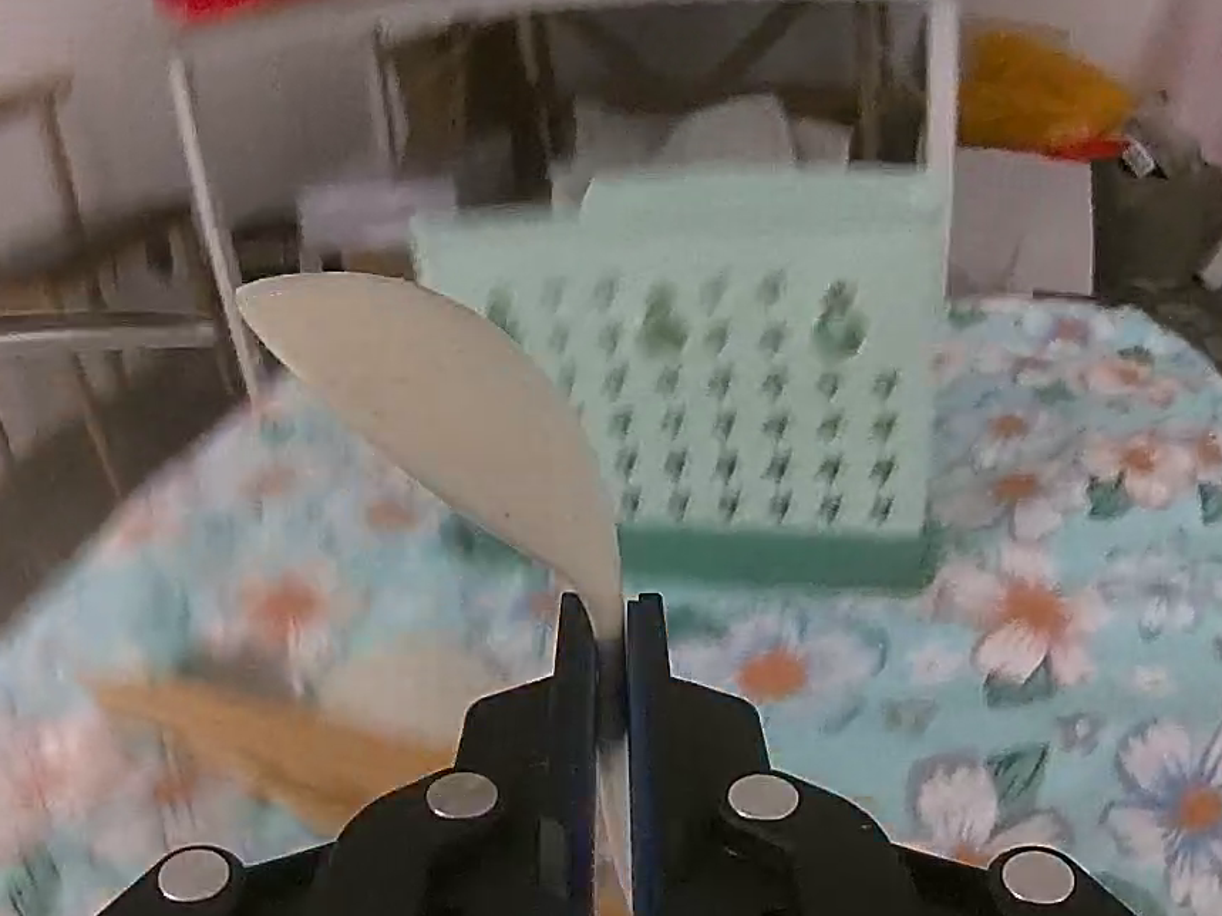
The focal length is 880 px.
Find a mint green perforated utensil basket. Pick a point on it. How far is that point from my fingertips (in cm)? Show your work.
Where the fingertips would meet: pixel (631, 654), depth: about 12.9 cm
Mint green perforated utensil basket: pixel (730, 327), depth: about 28.7 cm
Ahead = object depth - fingertip depth = 28.7 - 12.9 = 15.8 cm
Right of the fingertips: about 3.4 cm
Down from the fingertips: about -6.4 cm
Distance = sqrt(ahead^2 + right^2 + down^2) = sqrt(15.8^2 + 3.4^2 + (-6.4)^2) = 17.4 cm
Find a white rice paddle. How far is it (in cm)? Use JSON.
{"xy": [406, 366], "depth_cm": 10.7}
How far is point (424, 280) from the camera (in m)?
0.310
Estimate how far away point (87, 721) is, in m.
0.261
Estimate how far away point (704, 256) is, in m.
0.278
